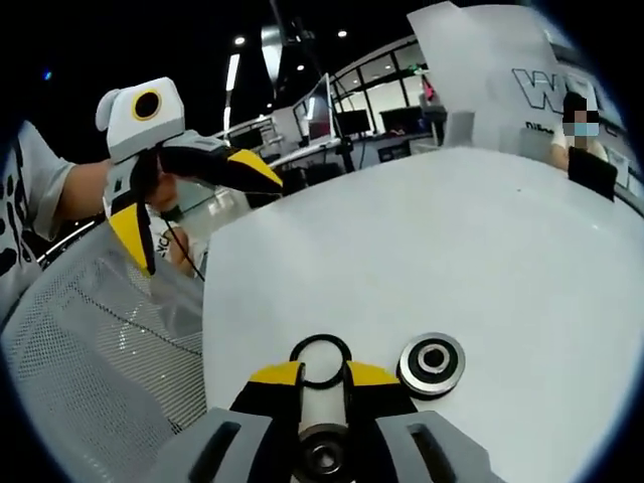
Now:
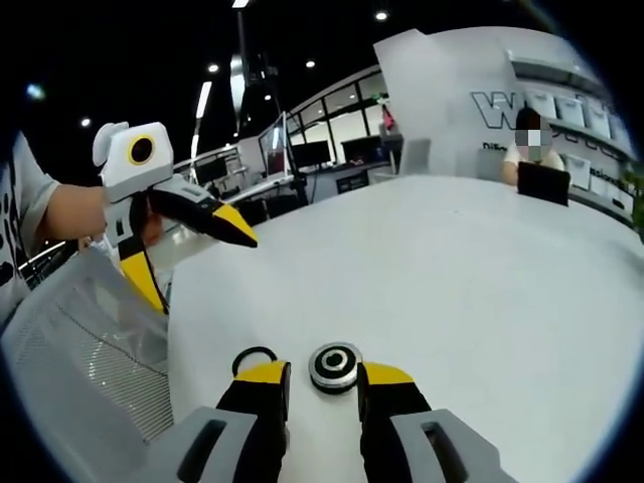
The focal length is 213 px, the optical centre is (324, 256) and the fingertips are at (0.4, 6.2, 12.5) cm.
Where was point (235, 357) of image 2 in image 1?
[297, 344]
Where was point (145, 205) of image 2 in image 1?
[155, 165]
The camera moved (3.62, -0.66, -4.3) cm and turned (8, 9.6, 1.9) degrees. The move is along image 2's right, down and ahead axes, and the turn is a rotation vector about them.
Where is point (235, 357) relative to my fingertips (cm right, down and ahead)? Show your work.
Match in image 1: (297, 344)
Lens distortion: too large to triangulate
Depth by eye ~ 18.4 cm
Right of the camera ~ -8.9 cm
Down from the camera ~ 10.2 cm
Offset = (right, down, depth) - fingertips = (-8.9, 10.2, 18.4) - (0.4, 6.2, 12.5) = (-9.3, 4.0, 5.9) cm
If I closed now, would that point be between the fingertips? no
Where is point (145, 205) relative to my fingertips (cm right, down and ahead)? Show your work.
Match in image 1: (155, 165)
Lens distortion: too large to triangulate
Depth by eye ~ 16.1 cm
Right of the camera ~ -18.8 cm
Down from the camera ~ -5.3 cm
Offset = (right, down, depth) - fingertips = (-18.8, -5.3, 16.1) - (0.4, 6.2, 12.5) = (-19.2, -11.5, 3.6) cm
If I closed now, would that point be between the fingertips? no
